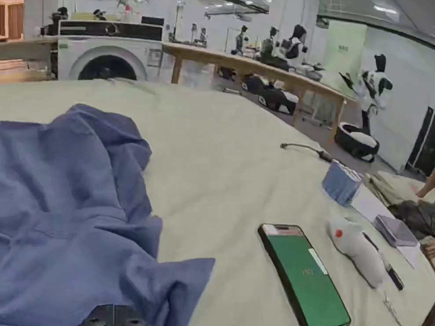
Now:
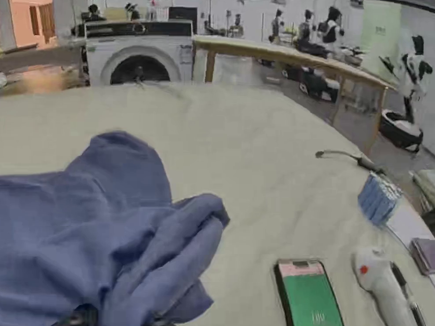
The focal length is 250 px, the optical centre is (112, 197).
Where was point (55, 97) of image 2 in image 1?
[25, 87]
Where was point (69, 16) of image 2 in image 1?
[38, 17]
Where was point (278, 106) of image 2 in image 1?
[242, 107]
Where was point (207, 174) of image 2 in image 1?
[183, 153]
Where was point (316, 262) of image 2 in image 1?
[294, 226]
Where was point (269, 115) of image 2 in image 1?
[235, 112]
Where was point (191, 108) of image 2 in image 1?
[161, 101]
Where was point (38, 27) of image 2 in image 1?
[5, 27]
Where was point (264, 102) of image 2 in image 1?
[229, 102]
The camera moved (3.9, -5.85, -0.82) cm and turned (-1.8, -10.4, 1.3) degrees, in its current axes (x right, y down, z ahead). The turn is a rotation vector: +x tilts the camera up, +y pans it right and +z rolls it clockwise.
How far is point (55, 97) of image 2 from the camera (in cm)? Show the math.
Same point in image 1: (25, 87)
Lens distortion: too large to triangulate
Estimated depth ≈ 89.3 cm
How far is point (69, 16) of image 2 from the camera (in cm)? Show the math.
Same point in image 1: (38, 17)
Lens distortion: too large to triangulate
Estimated depth ≈ 487.6 cm
